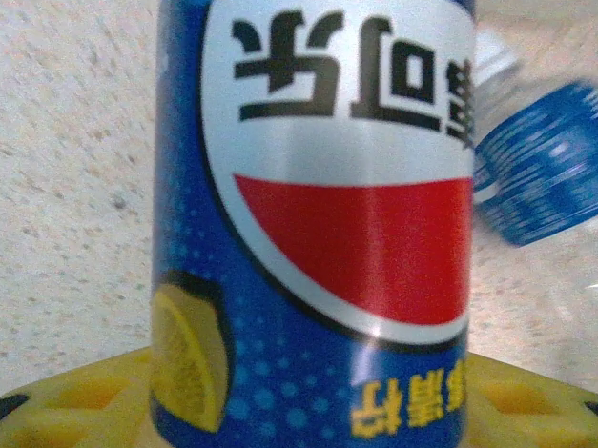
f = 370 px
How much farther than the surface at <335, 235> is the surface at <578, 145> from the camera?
about 0.082 meters

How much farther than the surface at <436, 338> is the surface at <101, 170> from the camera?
about 0.115 meters

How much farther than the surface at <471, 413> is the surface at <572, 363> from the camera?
about 0.120 meters

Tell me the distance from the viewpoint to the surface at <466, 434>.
about 0.062 meters

